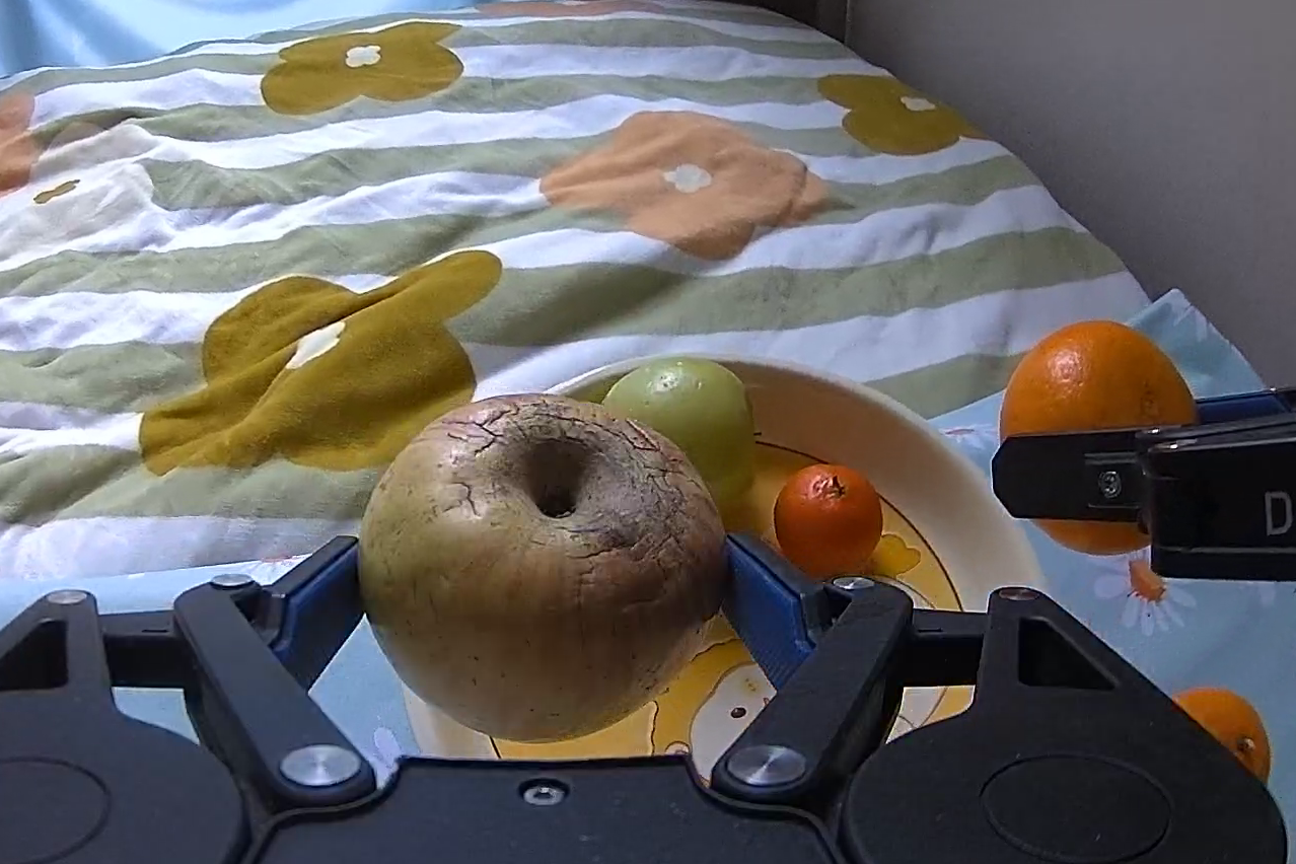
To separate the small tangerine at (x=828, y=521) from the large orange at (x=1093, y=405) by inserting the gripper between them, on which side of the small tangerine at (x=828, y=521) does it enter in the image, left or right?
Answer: Right
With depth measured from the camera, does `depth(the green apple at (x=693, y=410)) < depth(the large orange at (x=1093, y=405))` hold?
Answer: No
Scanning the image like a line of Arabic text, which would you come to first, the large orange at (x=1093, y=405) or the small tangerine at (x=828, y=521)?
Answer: The large orange
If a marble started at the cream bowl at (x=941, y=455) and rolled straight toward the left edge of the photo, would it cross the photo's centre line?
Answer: Yes
